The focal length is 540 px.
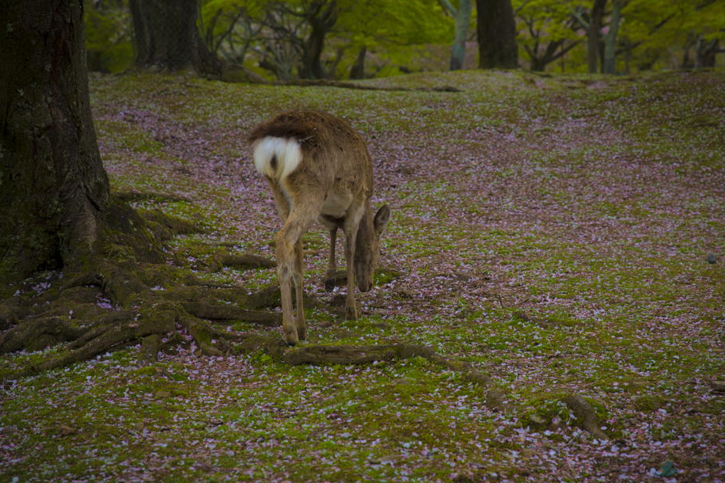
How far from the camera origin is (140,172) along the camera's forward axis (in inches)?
541

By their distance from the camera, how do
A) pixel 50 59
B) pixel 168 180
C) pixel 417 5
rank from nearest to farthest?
pixel 50 59
pixel 168 180
pixel 417 5

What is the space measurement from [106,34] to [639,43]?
3604cm

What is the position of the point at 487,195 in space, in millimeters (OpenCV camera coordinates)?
(3144, -1143, 13586)

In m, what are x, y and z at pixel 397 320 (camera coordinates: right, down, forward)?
(0.46, 1.03, 7.06)

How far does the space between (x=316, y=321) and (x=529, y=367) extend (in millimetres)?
2723

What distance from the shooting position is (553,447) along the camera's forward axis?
4.09 metres

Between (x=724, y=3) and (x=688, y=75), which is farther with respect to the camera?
(x=724, y=3)

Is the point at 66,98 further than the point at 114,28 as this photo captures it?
No

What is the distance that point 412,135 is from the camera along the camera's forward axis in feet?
58.3

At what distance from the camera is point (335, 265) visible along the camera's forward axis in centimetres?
868

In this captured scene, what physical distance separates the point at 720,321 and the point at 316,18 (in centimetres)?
2743

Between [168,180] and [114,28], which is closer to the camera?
[168,180]

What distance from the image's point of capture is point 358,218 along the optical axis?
7.38m

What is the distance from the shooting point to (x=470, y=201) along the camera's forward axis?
522 inches

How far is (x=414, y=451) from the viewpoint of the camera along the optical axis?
3957 millimetres

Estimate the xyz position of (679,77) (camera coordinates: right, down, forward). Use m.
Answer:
(12.99, -6.69, 21.98)

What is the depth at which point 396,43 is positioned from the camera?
113ft

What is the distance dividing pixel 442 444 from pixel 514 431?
0.67 meters

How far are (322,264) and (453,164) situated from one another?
25.7ft

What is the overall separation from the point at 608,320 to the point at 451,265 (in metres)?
2.89

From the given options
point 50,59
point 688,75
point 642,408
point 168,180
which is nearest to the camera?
point 642,408

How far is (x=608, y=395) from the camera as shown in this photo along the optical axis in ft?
15.5
